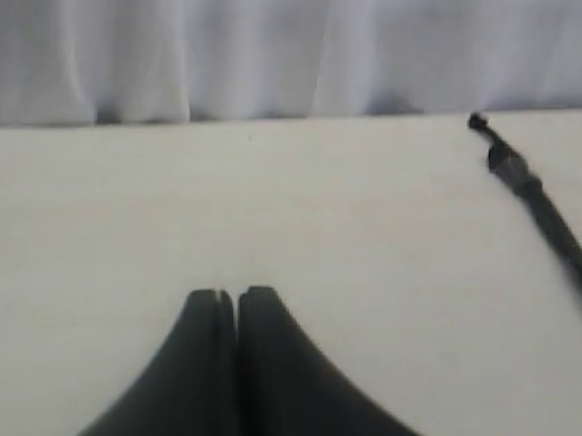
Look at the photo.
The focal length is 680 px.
- Check whether the point at x=146, y=429 lies at a greater depth than the point at x=136, y=363. Return a boolean.
= false
- how far the point at x=471, y=265 from the point at x=136, y=363
Report lengths in cm. Round it. Number only.
= 29
- Could you work out the distance between the point at x=102, y=250 and the point at x=146, y=429, in cm? Round it. Number only.
= 50
- For the point at x=271, y=400 and the point at x=471, y=265, whose distance to the camera is larger?
= point at x=471, y=265
- The point at x=102, y=250 is how far from the camera, in cm? Round it. Number only.
= 56
- Estimate the real-world distance between the point at x=271, y=400 and the point at x=282, y=109. Report lengths in cm. Round it. Number only.
= 66
- I want to know how far the point at x=282, y=109 is from the camera. Report lengths in cm. Round it. Number only.
= 72
